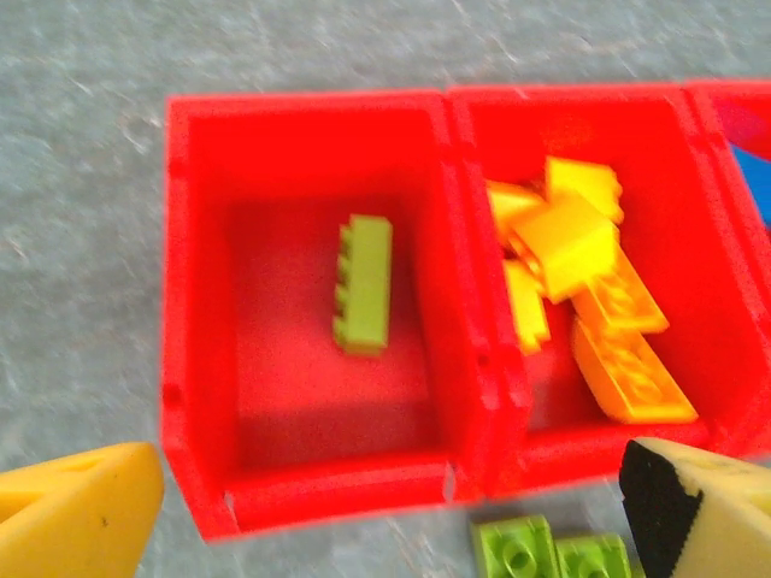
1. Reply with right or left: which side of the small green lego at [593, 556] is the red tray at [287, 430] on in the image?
left
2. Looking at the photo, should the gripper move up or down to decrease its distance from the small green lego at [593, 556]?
down
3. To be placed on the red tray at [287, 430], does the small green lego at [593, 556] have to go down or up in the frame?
up
